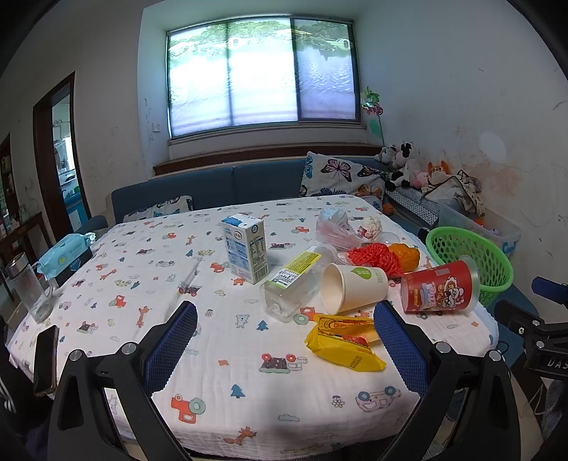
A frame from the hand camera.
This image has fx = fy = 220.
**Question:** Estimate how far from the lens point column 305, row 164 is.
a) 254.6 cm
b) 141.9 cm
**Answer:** b) 141.9 cm

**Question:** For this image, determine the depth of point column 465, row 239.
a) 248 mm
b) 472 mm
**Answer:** b) 472 mm

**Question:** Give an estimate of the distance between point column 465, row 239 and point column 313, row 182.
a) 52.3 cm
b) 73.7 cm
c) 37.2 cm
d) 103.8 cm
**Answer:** d) 103.8 cm

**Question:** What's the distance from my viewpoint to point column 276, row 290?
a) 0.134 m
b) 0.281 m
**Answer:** b) 0.281 m

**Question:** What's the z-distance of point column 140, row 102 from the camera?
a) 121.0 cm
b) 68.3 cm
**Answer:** a) 121.0 cm

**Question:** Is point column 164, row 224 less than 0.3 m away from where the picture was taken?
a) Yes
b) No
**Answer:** b) No

